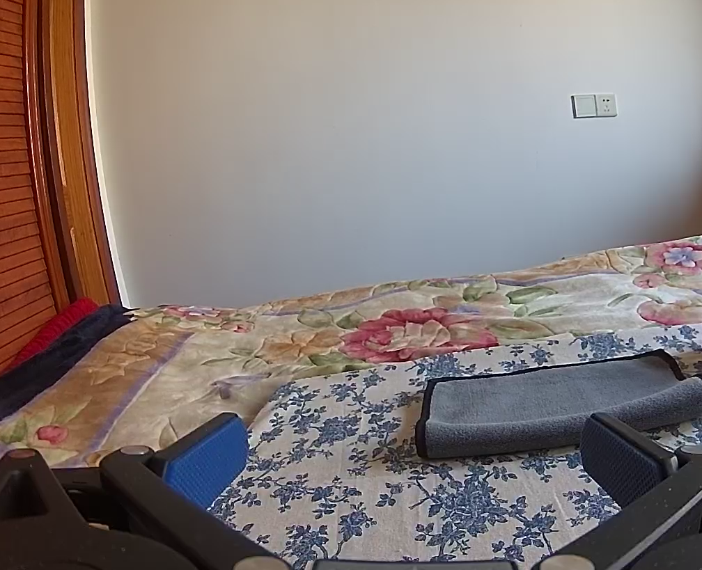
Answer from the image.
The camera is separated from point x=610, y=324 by 74.7 centimetres.
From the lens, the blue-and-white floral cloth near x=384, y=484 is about 42.9 centimetres away.
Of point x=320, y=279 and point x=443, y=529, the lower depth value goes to point x=443, y=529.
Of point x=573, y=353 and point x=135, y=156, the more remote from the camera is point x=135, y=156.
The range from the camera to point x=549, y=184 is 173.0 centimetres.
